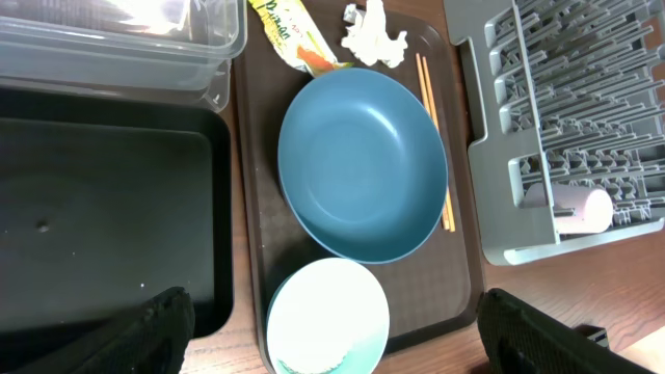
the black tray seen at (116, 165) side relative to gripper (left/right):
left
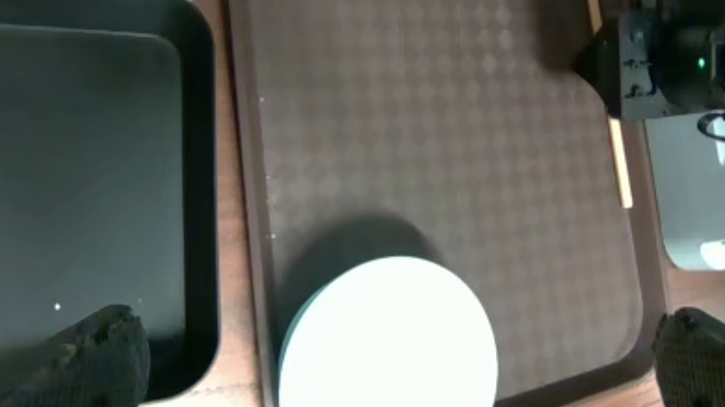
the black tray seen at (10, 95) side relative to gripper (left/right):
left
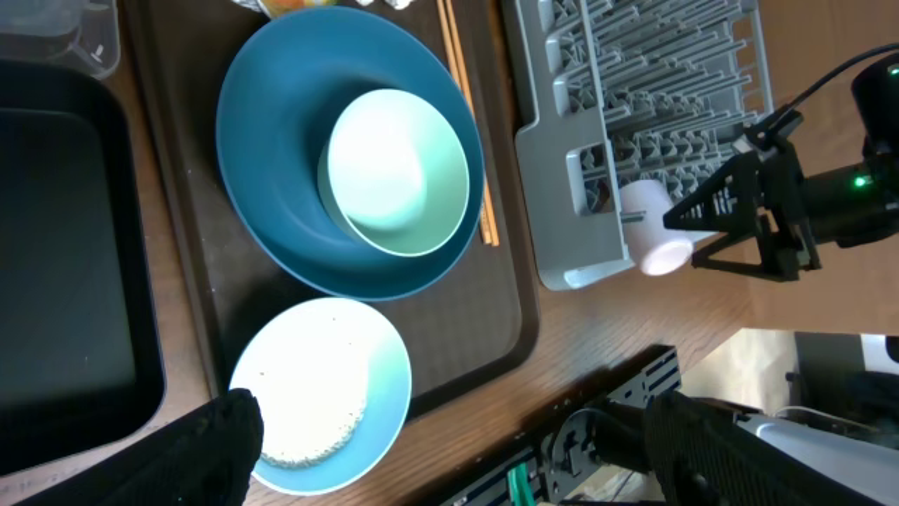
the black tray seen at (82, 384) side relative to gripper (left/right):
left
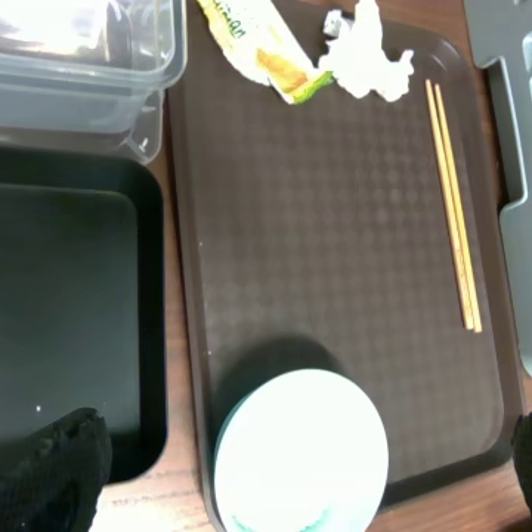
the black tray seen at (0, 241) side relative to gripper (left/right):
left
